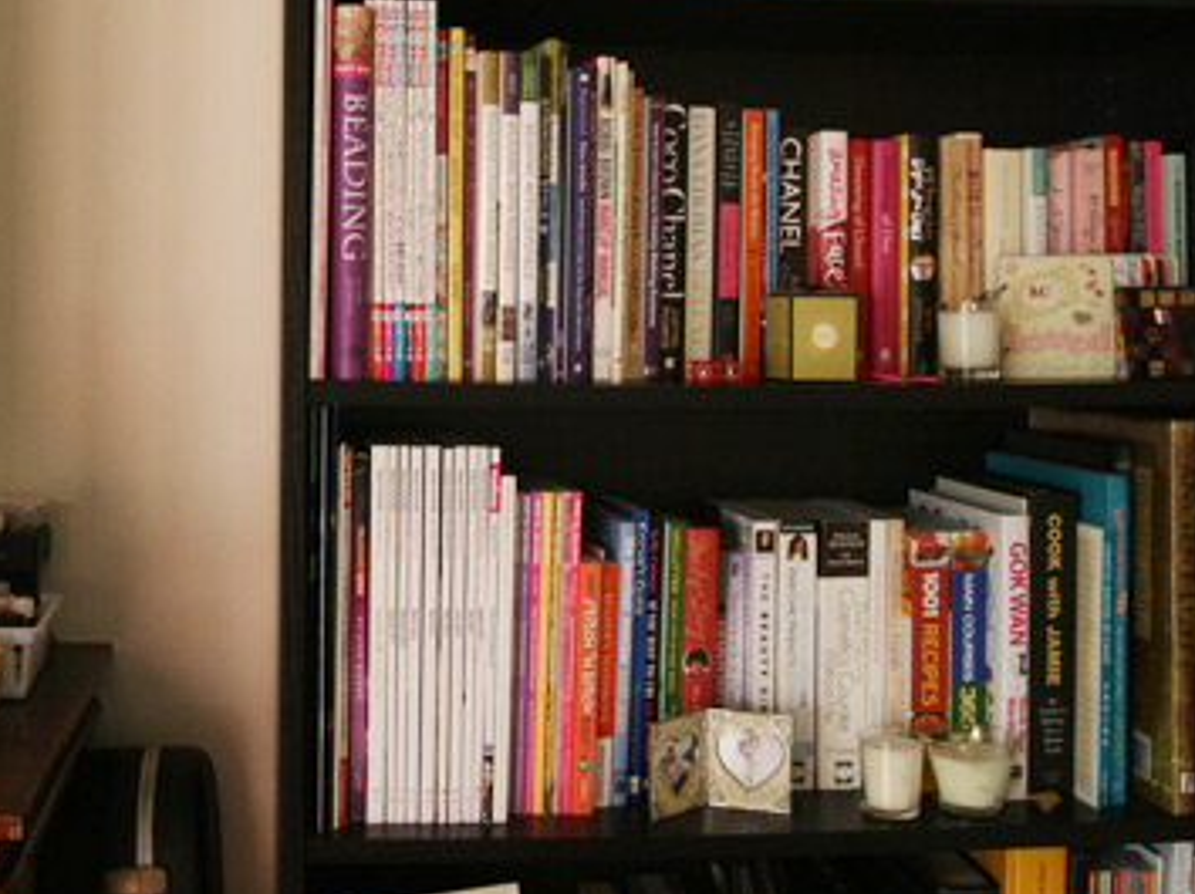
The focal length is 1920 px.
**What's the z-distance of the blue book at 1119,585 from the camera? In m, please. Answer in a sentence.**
Along the camera's viewing axis, the blue book at 1119,585 is 1.562 metres out.

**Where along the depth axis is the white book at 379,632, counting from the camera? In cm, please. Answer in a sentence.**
The estimated depth of the white book at 379,632 from the camera is 151.4 centimetres.

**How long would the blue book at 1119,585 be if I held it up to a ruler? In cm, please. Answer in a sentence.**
The longest side of the blue book at 1119,585 is approximately 27.6 centimetres.

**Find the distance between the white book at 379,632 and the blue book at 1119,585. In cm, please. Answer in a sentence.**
The direct distance between the white book at 379,632 and the blue book at 1119,585 works out to 60.6 centimetres.

